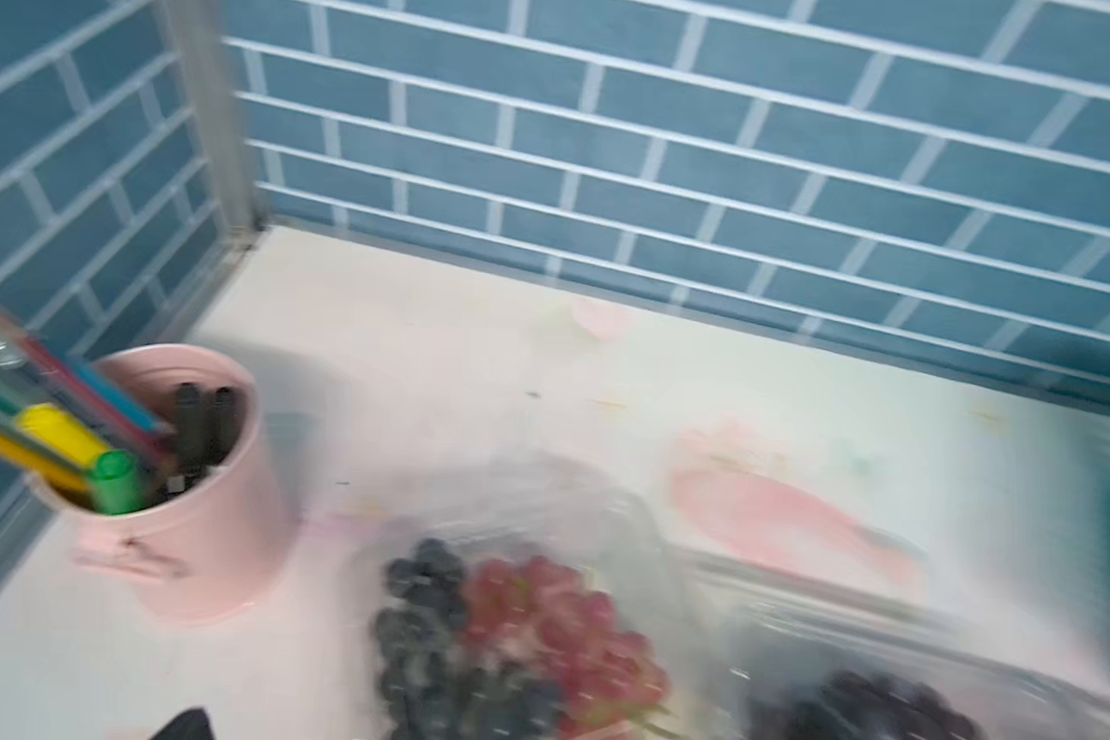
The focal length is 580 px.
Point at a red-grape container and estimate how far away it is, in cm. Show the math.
Position in the image: (462, 633)
Edges: (353, 678), (697, 629)
Apparent size = sqrt((697 - 353)**2 + (678 - 629)**2) = 347 px
True size ~ 20.1 cm
Distance = focal length * true size / apparent size = 580 * 20.1 / 347 = 33.6 cm
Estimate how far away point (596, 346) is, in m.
0.49
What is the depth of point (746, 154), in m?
0.43
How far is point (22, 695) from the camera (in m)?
0.29
